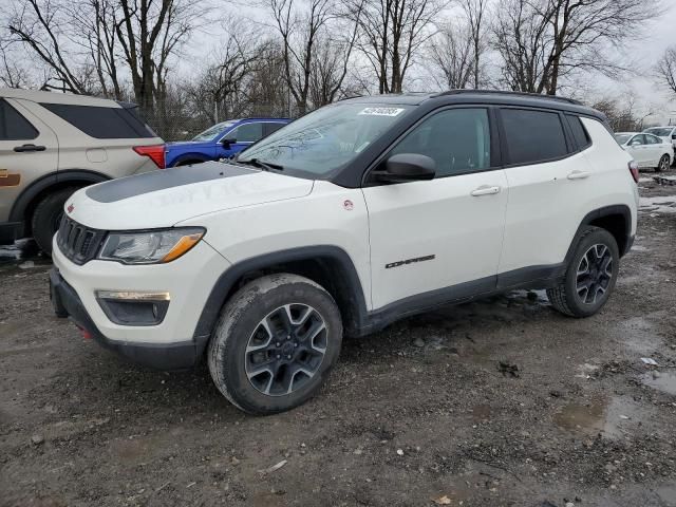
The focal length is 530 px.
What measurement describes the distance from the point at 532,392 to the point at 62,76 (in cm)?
2598

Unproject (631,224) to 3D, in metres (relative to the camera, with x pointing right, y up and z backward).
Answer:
(2.46, 0.24, -4.46)

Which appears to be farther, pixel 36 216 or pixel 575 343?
pixel 36 216

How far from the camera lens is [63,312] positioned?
2.94m

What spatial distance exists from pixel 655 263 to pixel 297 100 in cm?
2761

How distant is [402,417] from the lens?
290cm

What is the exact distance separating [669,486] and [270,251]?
6.94 ft

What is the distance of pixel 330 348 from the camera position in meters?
2.97

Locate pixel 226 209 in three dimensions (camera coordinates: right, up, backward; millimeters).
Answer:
(-537, 211, -2564)

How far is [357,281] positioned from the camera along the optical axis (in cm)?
297

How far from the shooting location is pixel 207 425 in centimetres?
282

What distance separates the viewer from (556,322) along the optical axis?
436 cm

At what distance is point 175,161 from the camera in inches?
418

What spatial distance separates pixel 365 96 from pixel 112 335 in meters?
2.45

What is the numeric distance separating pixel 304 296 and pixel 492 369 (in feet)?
4.88

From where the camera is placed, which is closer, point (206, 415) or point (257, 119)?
point (206, 415)

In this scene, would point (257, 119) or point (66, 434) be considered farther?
point (257, 119)

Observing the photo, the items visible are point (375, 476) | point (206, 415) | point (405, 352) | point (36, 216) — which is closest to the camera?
point (375, 476)

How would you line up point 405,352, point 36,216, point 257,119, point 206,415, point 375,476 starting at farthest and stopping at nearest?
point 257,119
point 36,216
point 405,352
point 206,415
point 375,476

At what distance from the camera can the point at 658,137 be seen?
1988cm

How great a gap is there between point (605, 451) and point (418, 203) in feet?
5.26

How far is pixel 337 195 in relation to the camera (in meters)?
2.88

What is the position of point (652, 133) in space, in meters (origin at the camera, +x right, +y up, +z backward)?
(12.37, 4.72, -20.95)
